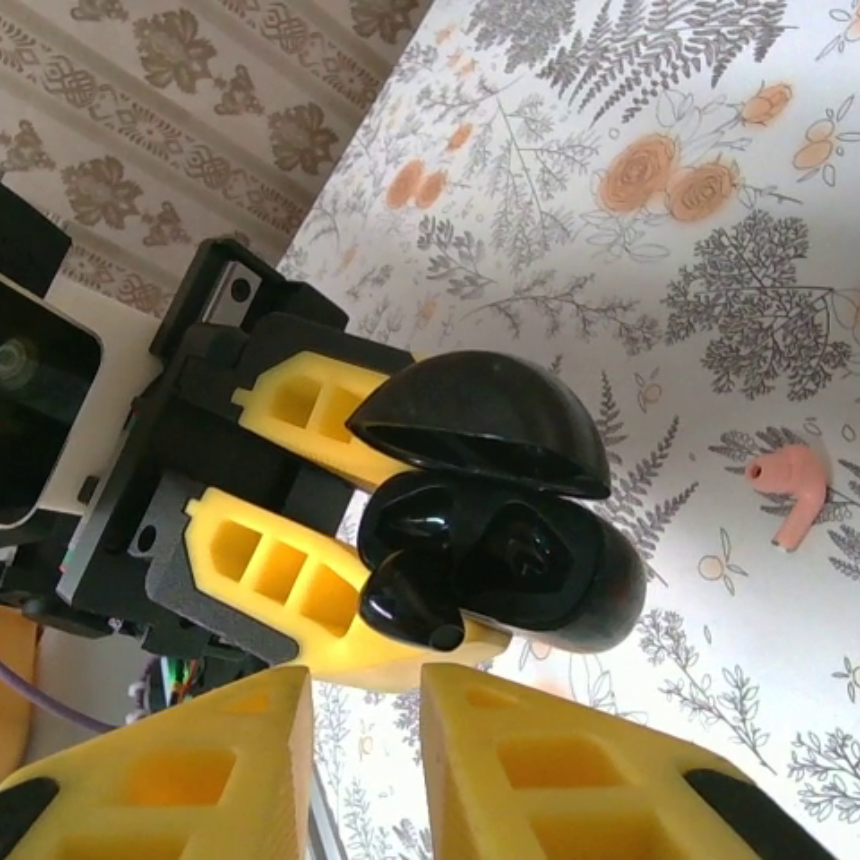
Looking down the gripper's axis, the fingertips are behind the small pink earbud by 11.0cm.
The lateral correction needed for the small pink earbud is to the right.
